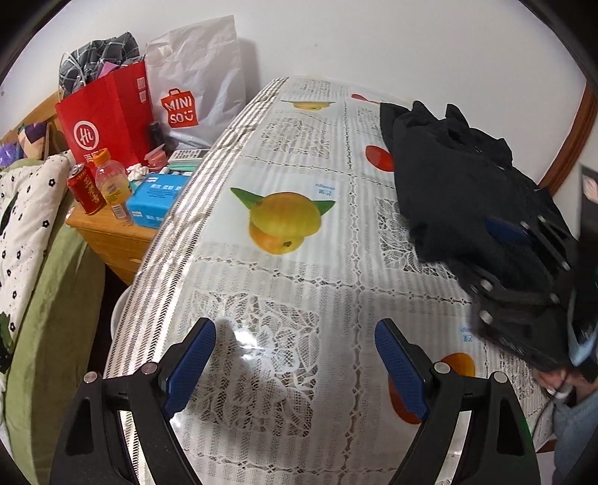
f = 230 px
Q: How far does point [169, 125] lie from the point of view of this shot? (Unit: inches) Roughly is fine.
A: About 16 in from the camera.
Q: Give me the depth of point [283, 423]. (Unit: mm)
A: About 95 mm.
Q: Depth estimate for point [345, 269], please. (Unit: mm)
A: 149 mm, roughly.
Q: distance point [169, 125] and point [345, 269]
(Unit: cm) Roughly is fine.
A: I get 52 cm.
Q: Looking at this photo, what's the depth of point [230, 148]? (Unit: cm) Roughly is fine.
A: That's 22 cm.
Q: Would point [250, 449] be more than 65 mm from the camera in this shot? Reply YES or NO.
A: YES
